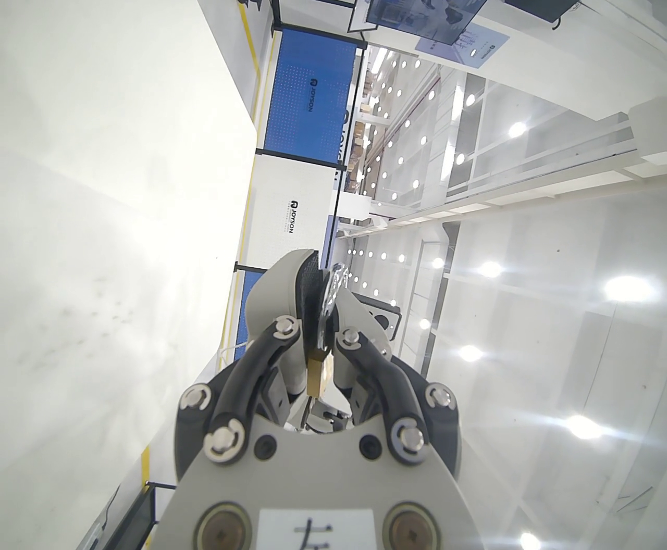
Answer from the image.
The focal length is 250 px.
Seen from the camera, which is farther off, pixel [455, 251] or pixel [531, 361]?
pixel [455, 251]
Note to self: check how much farther pixel [508, 312] is from the camera than pixel [325, 33]. Measure in meters. A rough figure will do. Leave out the unit.
3.8
Please tell me the depth of pixel [482, 186] as seen from the camera. Measure in meters. A rough figure will do. Leave out the unit.
7.0
What depth does the camera see pixel [367, 118] at, in meters? A rough figure will do. Leave out the unit.
9.8
Depth of pixel [128, 435] from the viewer, in meters? A rough figure will do. Leave out the unit.
0.3
